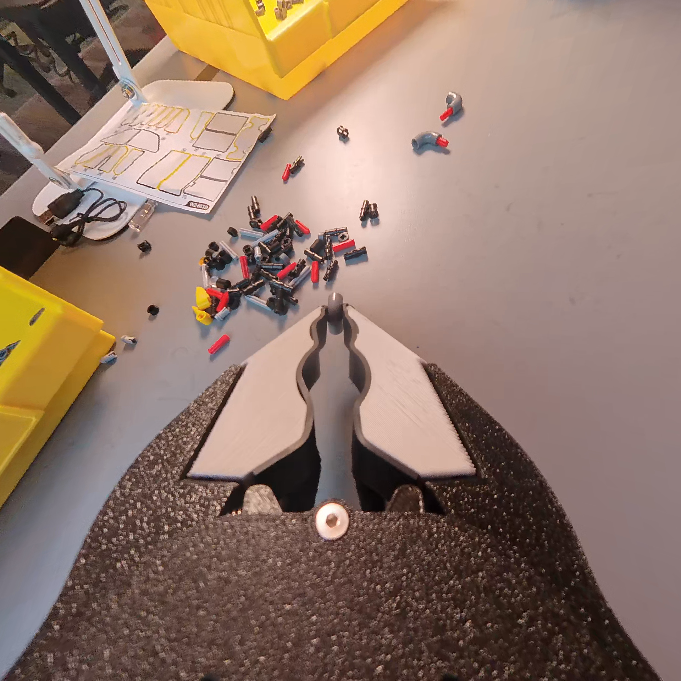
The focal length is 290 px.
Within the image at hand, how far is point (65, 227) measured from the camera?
10.94 inches

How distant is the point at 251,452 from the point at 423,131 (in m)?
0.26

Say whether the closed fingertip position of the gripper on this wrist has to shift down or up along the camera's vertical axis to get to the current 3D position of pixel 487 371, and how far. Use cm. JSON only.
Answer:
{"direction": "down", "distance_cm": 3.1}

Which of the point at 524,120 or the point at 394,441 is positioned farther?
the point at 524,120

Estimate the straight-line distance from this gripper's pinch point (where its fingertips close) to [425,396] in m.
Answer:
0.08

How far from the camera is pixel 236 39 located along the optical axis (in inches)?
10.26

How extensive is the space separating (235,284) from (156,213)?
0.14m

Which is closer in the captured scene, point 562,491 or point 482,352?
point 562,491

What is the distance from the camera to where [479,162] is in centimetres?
20.1

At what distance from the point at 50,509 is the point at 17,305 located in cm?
19.4

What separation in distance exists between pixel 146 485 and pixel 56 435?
20.9 centimetres

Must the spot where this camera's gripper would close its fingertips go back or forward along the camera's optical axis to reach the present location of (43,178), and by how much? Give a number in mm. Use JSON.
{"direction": "forward", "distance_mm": 192}

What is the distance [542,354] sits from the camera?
146mm

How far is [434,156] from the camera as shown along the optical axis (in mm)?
213

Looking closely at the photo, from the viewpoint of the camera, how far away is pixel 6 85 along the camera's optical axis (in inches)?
101.91

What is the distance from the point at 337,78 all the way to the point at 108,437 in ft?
1.20

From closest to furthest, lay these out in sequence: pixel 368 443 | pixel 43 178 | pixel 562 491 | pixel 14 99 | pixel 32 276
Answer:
pixel 368 443
pixel 562 491
pixel 32 276
pixel 43 178
pixel 14 99

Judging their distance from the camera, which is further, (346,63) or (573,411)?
(346,63)

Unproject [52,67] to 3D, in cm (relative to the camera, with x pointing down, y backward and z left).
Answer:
(-205.3, -214.9, 216.7)

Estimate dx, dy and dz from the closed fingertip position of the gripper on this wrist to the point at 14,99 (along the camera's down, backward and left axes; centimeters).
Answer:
(-203.8, -228.4, 278.4)

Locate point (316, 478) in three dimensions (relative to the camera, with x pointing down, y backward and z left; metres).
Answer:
(0.072, -0.149, 0.012)

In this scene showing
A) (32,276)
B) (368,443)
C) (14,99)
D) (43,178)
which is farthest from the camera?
(14,99)

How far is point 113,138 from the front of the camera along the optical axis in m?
0.31

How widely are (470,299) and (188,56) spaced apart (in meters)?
0.50

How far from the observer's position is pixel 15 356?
0.16 m

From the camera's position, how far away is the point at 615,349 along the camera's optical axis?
13.9 cm

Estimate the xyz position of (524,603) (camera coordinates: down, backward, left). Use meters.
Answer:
(0.039, -0.043, -0.028)
